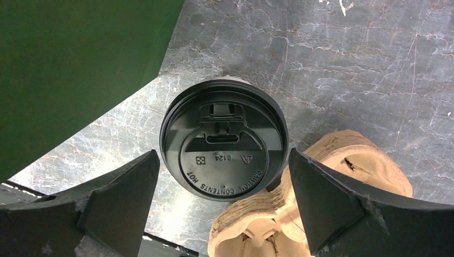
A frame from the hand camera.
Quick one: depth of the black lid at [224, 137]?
I'd estimate 0.150 metres.

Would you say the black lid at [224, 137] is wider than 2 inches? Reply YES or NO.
YES

